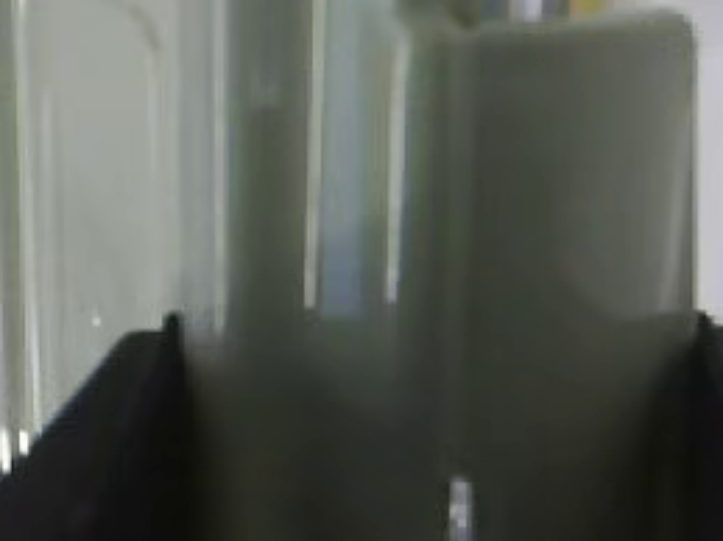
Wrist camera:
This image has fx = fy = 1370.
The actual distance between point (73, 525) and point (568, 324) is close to 3.7 centimeters.
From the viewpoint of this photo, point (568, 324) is 10.0 centimeters away.
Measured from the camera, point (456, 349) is 9.8 centimeters away.
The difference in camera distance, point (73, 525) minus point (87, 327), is -6.0 centimeters.
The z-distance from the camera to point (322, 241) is 10.2 centimeters.
